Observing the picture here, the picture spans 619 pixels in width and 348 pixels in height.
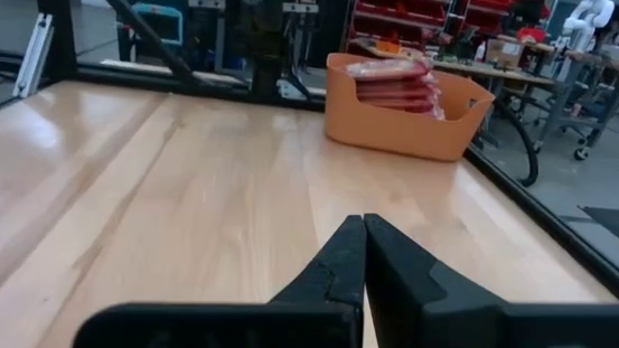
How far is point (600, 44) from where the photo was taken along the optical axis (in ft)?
9.387

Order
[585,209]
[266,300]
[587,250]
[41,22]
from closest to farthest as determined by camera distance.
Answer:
[266,300], [587,250], [41,22], [585,209]

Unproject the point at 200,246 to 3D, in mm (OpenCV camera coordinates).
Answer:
(-96, 64, 326)

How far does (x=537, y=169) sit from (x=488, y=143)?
0.655 meters

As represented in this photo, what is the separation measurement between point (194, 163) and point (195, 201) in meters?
0.084

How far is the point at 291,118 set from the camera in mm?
661

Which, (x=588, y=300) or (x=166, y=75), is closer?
(x=588, y=300)

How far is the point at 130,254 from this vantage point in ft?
1.002

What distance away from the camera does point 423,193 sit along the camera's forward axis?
48.6 cm

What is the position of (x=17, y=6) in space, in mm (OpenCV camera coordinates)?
(-2811, -1619, 3547)

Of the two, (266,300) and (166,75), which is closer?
(266,300)

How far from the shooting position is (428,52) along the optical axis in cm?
308.0

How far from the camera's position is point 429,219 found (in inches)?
16.83

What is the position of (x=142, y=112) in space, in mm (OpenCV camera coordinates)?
(-260, -96, 574)

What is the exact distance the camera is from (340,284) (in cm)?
6.4

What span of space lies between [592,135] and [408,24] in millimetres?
2105

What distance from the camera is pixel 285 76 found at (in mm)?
709

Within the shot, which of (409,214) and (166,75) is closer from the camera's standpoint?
(409,214)

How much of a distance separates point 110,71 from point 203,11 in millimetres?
306

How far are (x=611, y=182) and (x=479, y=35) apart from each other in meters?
1.769

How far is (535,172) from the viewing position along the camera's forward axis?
9.000ft

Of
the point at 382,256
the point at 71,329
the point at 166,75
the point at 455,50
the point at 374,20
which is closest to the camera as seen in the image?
the point at 382,256

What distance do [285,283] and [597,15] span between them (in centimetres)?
356.0
